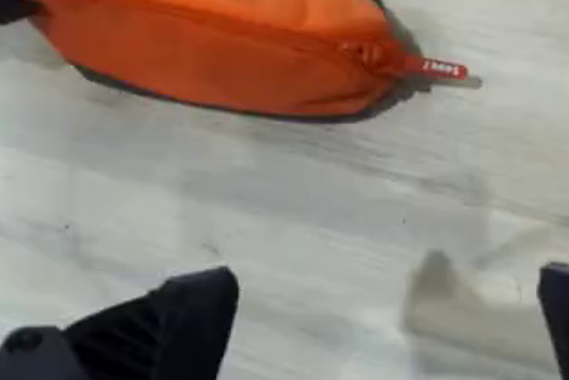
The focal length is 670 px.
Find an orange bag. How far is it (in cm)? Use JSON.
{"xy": [220, 35], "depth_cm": 35.0}
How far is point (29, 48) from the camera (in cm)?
47.3
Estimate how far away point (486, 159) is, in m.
0.406
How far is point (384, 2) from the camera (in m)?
0.418
